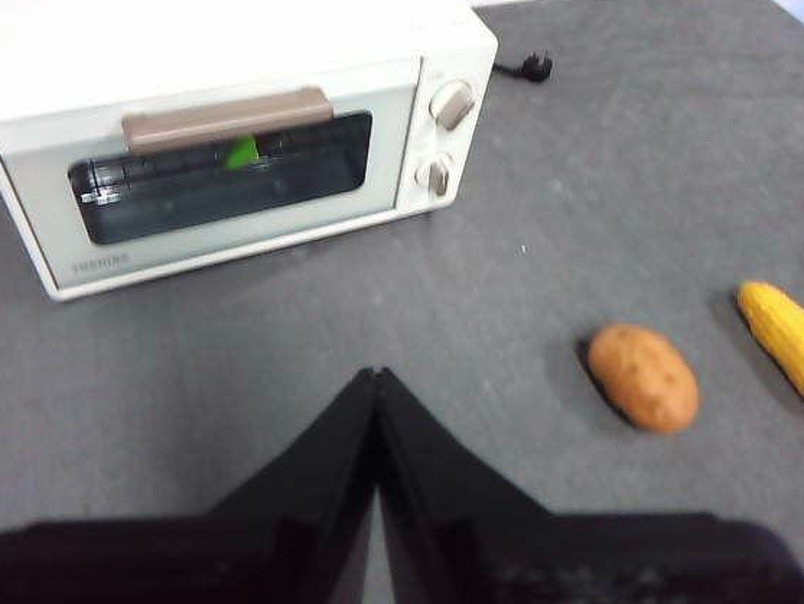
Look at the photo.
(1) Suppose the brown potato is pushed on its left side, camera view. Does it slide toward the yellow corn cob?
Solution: yes
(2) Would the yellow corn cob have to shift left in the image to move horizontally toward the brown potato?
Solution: yes
